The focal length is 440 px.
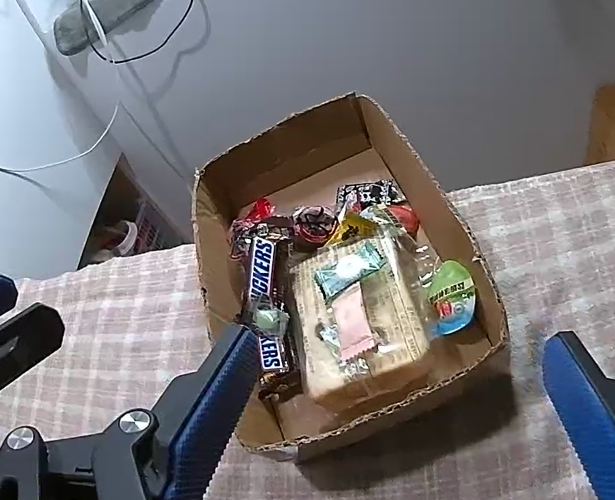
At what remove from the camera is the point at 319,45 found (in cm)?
65.3

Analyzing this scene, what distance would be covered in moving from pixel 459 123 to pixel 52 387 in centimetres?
77.3

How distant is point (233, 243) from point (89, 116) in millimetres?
639

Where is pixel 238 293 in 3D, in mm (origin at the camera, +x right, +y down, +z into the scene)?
(-56, 35, 349)

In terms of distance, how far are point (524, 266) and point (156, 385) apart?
31.5 cm

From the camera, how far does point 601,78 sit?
2.072 ft

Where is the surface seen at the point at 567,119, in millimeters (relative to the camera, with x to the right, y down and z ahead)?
(507, -257, 721)

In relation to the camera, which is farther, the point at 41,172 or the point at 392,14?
the point at 41,172

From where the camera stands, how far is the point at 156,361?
14.38 inches

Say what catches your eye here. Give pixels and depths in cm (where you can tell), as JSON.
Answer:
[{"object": "checked cloth", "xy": [607, 268], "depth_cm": 25.5}, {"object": "green jelly cup", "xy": [452, 298], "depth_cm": 26.3}, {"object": "shallow cardboard box", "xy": [469, 358]}]

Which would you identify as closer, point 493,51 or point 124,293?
point 124,293

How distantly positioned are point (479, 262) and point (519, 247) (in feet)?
0.260

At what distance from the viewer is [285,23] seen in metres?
0.625

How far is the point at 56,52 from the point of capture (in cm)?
66.0

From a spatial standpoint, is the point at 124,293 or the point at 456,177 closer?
the point at 124,293

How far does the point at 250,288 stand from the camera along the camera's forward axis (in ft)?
0.990

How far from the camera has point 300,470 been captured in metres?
0.270

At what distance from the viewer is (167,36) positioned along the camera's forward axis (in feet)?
2.130
